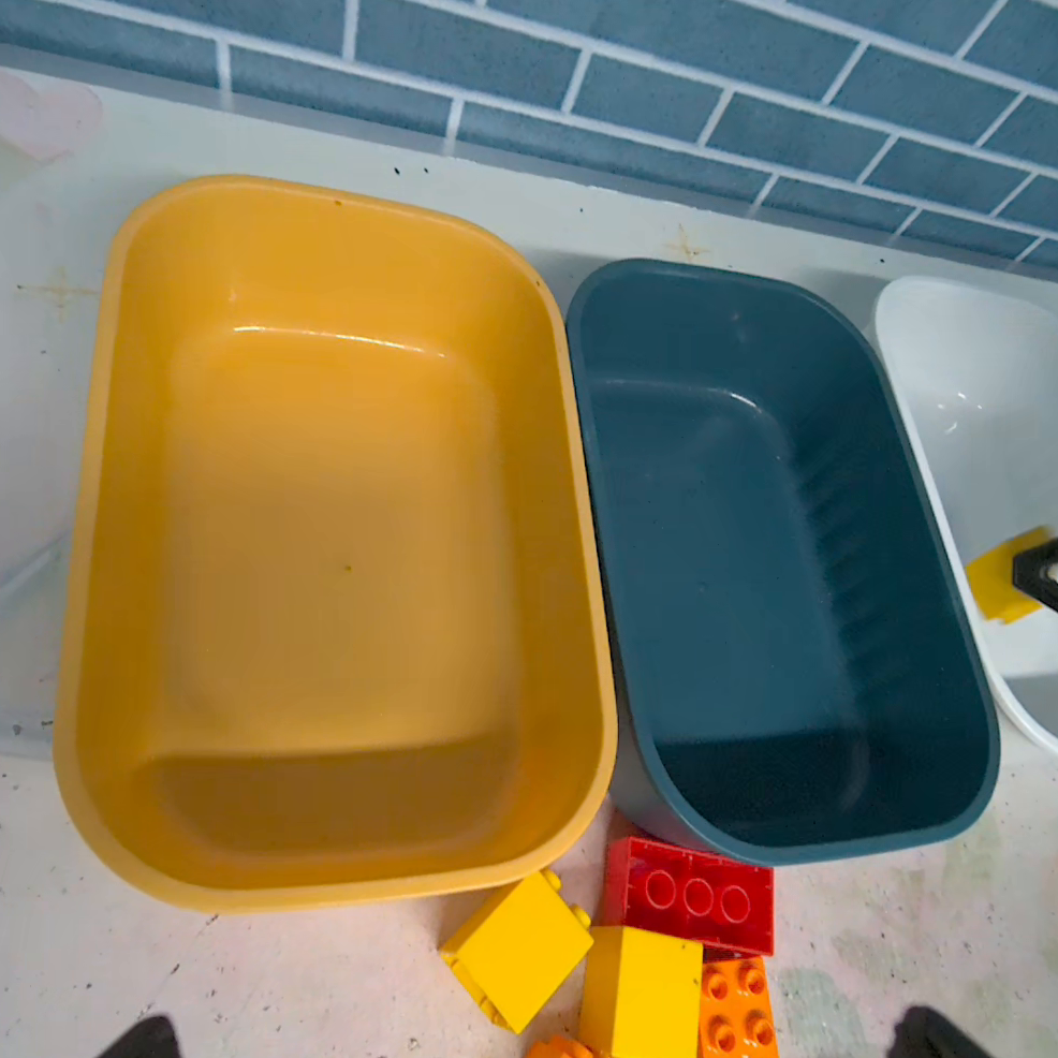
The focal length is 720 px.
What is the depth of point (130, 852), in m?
0.192
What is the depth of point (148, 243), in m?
0.257
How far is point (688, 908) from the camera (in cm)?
27.9
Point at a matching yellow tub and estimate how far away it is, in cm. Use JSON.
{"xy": [310, 535], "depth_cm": 29.7}
